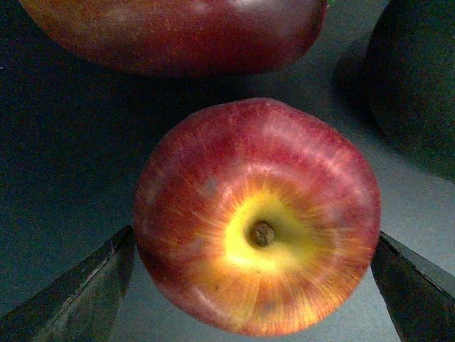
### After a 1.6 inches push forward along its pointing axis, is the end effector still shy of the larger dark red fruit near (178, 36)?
No.

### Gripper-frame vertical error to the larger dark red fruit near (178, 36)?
The gripper should go 0.063 metres up.

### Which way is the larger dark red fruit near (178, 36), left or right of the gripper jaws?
Easy: left.

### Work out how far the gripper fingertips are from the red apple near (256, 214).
My estimate: 0.029 metres.

